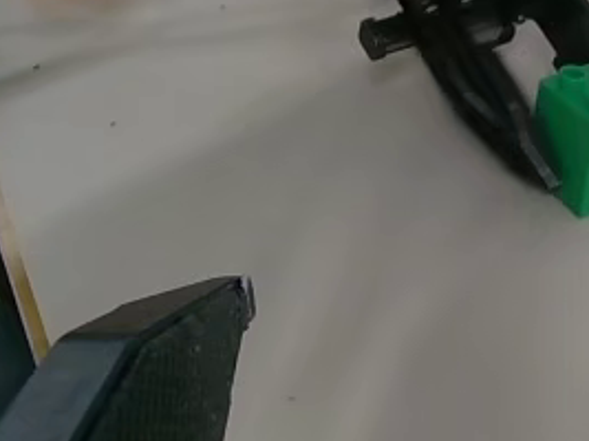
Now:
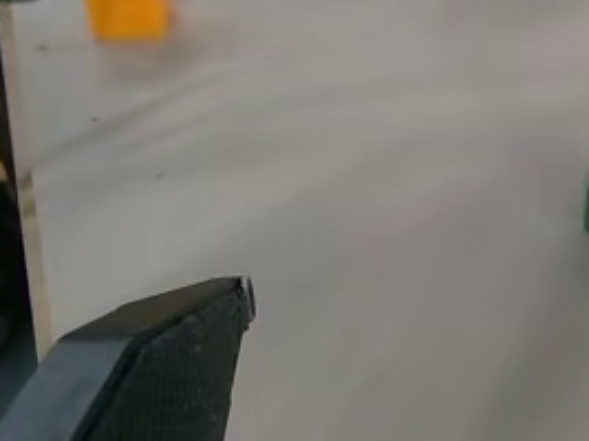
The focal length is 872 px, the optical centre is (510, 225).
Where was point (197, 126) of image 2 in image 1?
[140, 73]
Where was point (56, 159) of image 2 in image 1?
out of view
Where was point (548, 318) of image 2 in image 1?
[507, 248]
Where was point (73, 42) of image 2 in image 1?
out of view
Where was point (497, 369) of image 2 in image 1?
[465, 296]
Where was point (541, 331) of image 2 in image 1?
[502, 260]
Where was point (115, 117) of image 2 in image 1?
[53, 65]
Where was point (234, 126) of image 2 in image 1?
[179, 72]
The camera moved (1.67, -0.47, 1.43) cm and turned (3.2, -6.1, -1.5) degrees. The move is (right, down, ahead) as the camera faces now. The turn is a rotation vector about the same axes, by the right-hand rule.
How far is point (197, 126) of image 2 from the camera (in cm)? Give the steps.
Same point in image 1: (140, 73)
Lens distortion: small
Without the rotation = (140, 73) rotated by (-3.2, 6.1, 1.5) degrees = (251, 120)
Disparity in x = 251 - 197 = 54 px
Pixels from centre = 251 - 510 = -259 px
Depth = (focal length · move right - pixels from centre · move ahead) / disparity = (872 · 1.67 - (-259) · 1.43) / 54 = (1456.24 - (-370.37)) / 54 = 1826.61 / 54 = 33.8 cm
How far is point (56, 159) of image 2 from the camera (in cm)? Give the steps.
Same point in image 1: out of view, so can't triangulate
Depth ≈ 32.0 cm
